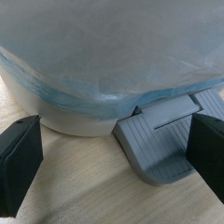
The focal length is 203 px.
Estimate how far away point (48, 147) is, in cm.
11.3
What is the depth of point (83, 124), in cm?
10.0
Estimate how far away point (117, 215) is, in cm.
9.8
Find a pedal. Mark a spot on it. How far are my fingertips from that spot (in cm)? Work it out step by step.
Where the fingertips would meet: at (116, 125), depth: about 11.4 cm
Pedal: at (162, 149), depth: about 10.7 cm
Ahead = object depth - fingertip depth = 10.7 - 11.4 = -0.7 cm
Right of the fingertips: about 2.4 cm
Down from the fingertips: about 1.2 cm
Total distance = sqrt(ahead^2 + right^2 + down^2) = sqrt((-0.7)^2 + 2.4^2 + 1.2^2) = 2.8 cm
